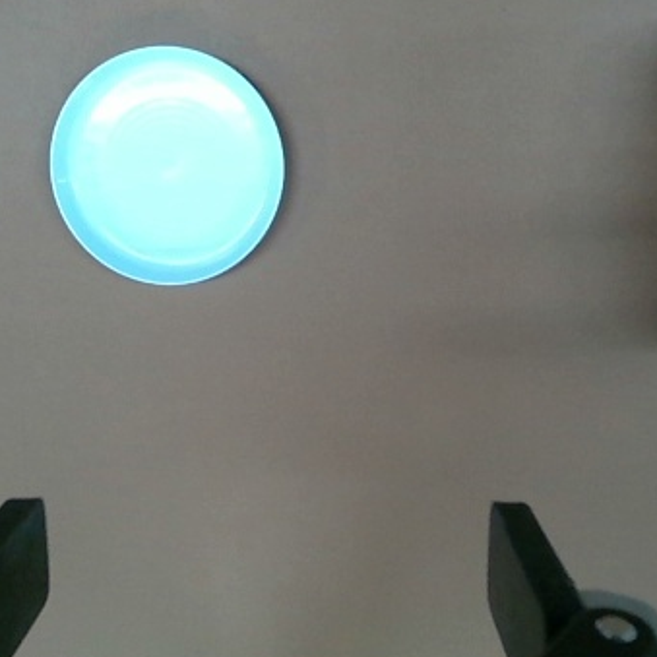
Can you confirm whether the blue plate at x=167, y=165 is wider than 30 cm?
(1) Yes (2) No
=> (2) No
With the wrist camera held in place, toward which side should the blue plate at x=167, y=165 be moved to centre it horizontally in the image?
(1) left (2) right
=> (2) right
